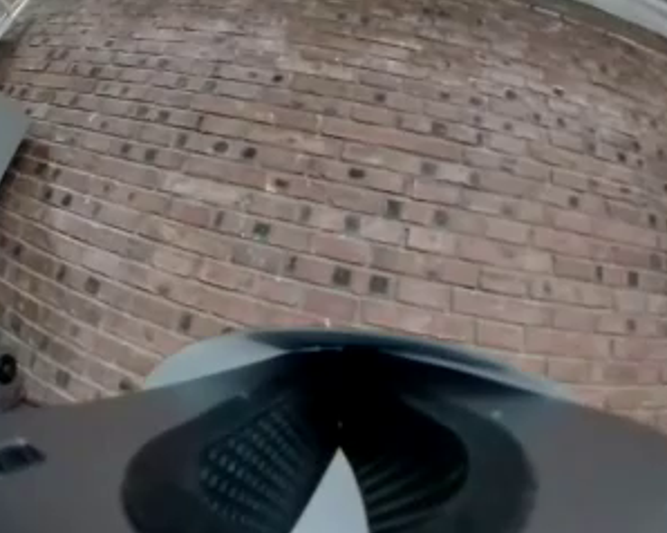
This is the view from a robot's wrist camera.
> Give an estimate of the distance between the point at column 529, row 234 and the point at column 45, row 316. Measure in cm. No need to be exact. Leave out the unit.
119
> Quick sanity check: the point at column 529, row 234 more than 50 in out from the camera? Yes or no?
No.
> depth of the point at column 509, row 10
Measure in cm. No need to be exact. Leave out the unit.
86
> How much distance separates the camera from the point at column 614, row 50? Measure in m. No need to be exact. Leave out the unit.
0.84
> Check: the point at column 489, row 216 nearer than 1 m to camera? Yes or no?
Yes.
